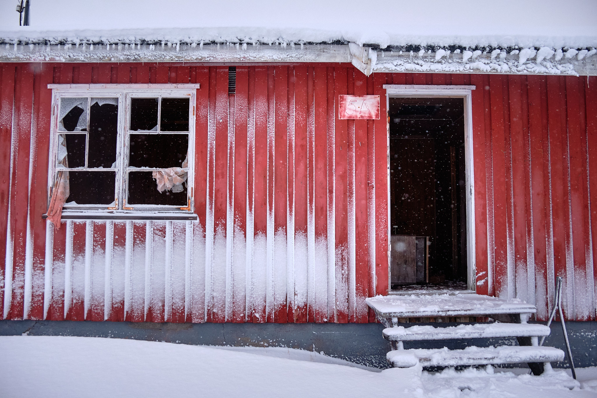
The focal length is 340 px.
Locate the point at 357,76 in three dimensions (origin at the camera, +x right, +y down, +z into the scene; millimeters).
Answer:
(700, -1449, 3963)

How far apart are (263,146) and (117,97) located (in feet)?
6.08

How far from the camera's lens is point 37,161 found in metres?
3.93

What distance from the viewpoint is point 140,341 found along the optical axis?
136 inches

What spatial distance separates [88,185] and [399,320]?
237 inches

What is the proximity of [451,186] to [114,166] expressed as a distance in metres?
6.43

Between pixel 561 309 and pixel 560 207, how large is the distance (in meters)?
1.18

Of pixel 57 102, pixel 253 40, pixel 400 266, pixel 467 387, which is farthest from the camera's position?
pixel 400 266

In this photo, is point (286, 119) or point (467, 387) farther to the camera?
point (286, 119)

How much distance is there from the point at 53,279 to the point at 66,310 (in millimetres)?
381

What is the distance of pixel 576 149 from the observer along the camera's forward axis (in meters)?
3.98

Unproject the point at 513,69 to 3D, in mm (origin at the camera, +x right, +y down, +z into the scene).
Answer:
(2223, -1340, 3475)

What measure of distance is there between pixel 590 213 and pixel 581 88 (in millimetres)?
1503

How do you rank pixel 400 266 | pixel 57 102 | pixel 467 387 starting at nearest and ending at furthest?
pixel 467 387 → pixel 57 102 → pixel 400 266

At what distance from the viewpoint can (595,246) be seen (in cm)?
391

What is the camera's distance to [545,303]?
3.86 meters

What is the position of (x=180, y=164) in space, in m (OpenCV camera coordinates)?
(-3.13, -0.91, 8.94)

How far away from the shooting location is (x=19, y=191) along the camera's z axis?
3.89 meters

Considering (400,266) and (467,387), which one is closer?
(467,387)

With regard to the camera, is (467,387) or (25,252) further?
(25,252)

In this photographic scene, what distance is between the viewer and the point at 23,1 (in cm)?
559

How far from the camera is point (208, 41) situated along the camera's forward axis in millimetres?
3416

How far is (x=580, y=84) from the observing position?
4.05 m
